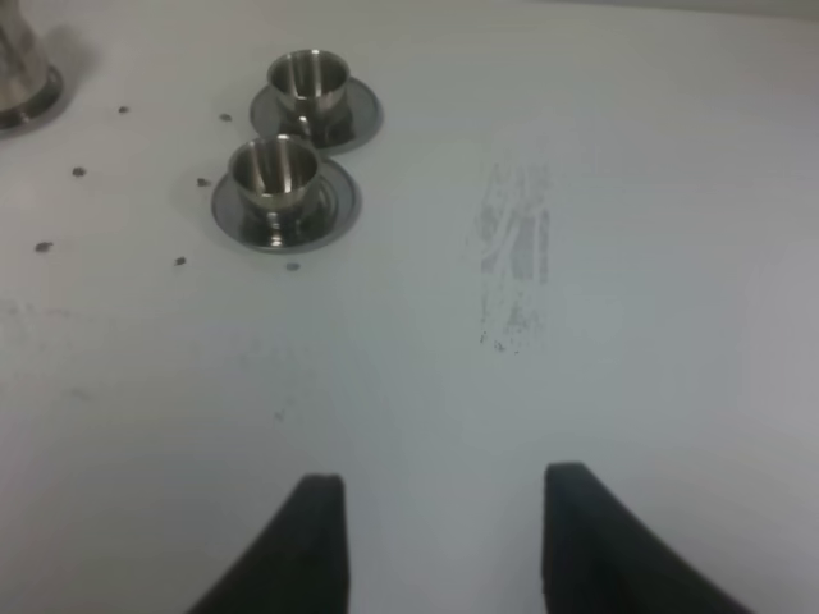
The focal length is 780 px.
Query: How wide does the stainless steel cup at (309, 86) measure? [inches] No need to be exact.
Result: Around 2in, I'd say.
